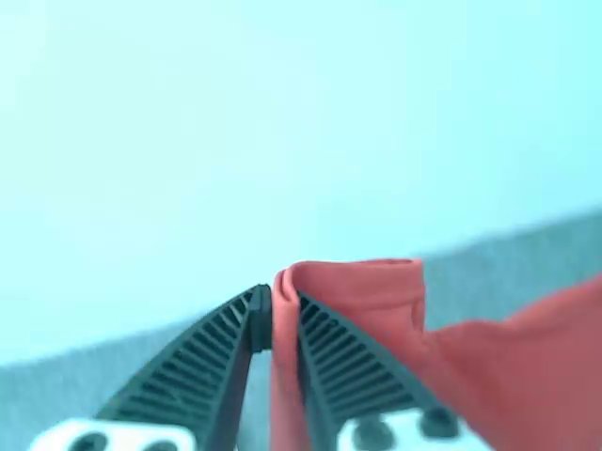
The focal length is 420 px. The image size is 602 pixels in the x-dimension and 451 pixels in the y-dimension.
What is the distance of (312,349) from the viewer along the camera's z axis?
4.02 inches

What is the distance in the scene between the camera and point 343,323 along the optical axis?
0.108 m

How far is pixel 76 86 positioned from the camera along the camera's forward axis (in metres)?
0.410

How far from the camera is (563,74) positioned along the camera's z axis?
0.503 m

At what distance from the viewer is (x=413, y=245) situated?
611 millimetres

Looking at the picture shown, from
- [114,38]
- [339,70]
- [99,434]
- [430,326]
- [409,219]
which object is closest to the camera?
[99,434]

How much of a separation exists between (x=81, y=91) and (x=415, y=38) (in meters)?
0.341

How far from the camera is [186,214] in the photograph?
51.4 cm

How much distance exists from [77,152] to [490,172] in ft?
1.636

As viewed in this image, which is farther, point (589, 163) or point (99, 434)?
point (589, 163)

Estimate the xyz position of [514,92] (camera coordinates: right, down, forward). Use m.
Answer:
(0.253, -0.158, 0.503)

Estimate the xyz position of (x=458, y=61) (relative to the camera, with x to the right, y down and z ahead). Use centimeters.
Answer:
(17.5, -18.2, 47.0)

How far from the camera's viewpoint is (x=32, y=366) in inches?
22.60

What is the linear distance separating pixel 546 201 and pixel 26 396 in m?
0.745

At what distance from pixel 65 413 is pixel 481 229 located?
1.951 ft

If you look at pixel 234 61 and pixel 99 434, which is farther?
pixel 234 61

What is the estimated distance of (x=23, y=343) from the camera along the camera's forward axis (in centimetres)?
58.0

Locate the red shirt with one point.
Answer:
(358,290)
